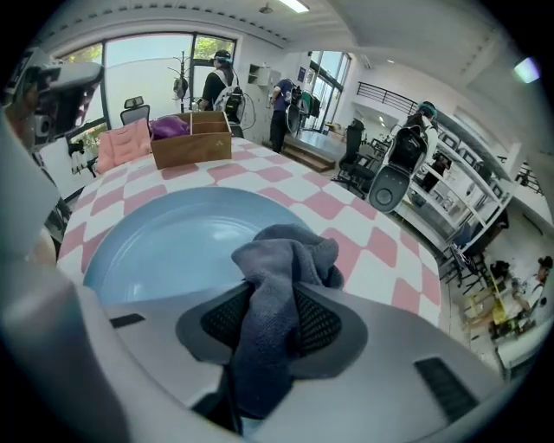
Compute the depth of the spot at [358, 217] in camera coordinates. I need it in cm. Round it. Answer in JSON.

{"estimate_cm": 23}

Compute the depth of the spot at [361, 246] in camera coordinates. I need it in cm. Round it. Answer in JSON.

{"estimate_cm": 18}

Compute the depth of the spot at [237, 157] in camera coordinates. I need it in cm. Round it. Answer in JSON.

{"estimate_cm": 34}

Compute the depth of the plate near [164, 250] in camera coordinates. I need it in cm. Round it. Answer in JSON.

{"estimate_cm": 12}

Compute the depth of the spot at [304, 121] in camera coordinates. I need it in cm. Round it. Answer in JSON.

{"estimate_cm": 404}

Compute the depth of the spot at [351, 265] in camera coordinates. I need it in cm. Round it. Answer in JSON.

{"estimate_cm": 16}

